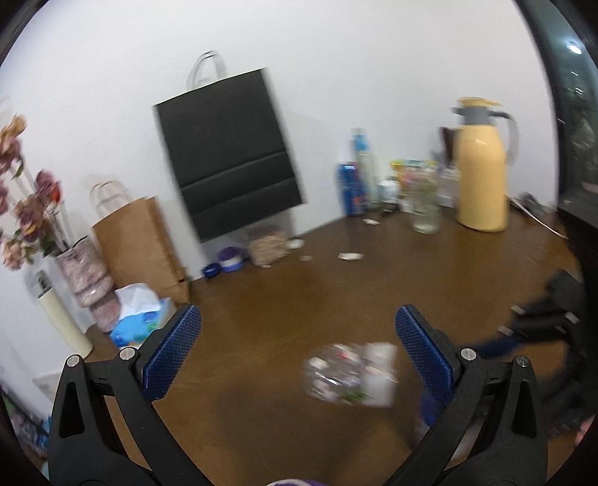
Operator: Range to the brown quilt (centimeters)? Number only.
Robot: No brown quilt in this image
